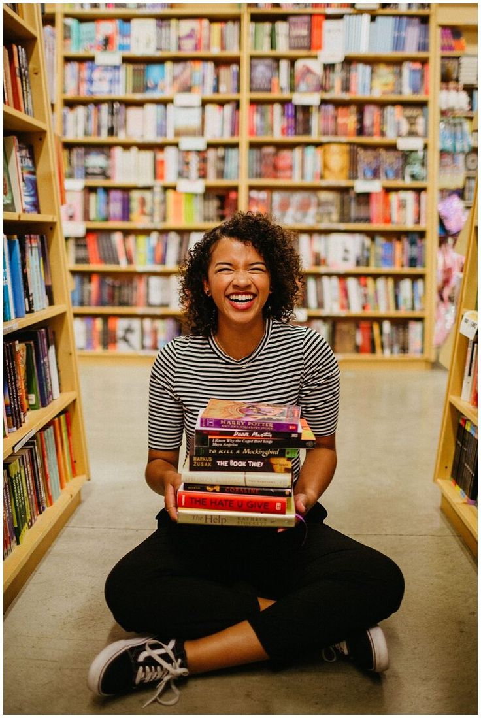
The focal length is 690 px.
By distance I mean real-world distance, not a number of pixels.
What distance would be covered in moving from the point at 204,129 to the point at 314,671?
13.5 ft

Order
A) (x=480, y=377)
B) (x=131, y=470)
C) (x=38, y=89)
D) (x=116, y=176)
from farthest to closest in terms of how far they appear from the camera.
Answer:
(x=116, y=176)
(x=131, y=470)
(x=38, y=89)
(x=480, y=377)

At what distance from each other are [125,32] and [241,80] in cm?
88

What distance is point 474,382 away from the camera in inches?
87.9

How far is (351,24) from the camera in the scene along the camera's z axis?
4738mm

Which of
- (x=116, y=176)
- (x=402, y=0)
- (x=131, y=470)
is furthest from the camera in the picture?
(x=116, y=176)

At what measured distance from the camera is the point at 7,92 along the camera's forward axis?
201 cm

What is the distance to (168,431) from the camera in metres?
1.68

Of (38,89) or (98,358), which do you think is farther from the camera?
(98,358)

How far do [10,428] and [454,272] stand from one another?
153 inches

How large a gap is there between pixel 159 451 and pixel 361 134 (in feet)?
12.5

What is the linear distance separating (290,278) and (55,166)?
40.5 inches

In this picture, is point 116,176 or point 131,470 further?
point 116,176

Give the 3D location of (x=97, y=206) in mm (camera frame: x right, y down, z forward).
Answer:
(-1034, -1102, 4980)

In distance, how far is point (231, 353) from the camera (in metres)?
1.66

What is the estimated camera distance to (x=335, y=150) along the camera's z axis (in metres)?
4.83

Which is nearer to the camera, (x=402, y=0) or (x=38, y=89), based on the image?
(x=38, y=89)

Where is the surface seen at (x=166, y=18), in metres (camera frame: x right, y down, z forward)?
(-0.52, -2.41, 4.86)

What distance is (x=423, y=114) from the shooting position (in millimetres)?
4816

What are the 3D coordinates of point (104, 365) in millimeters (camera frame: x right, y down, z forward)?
(-997, 48, 5031)

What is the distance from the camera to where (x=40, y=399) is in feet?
7.20

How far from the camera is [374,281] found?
498cm

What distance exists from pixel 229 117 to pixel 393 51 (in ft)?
3.99
